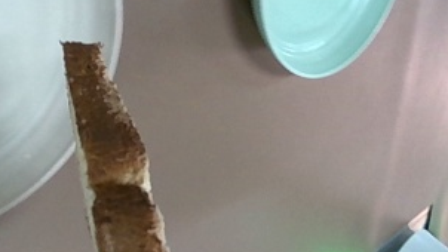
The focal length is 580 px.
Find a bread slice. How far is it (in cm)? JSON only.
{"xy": [125, 220], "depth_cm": 13.3}
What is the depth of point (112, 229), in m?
0.133
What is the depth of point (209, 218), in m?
0.483
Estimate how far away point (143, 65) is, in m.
0.373
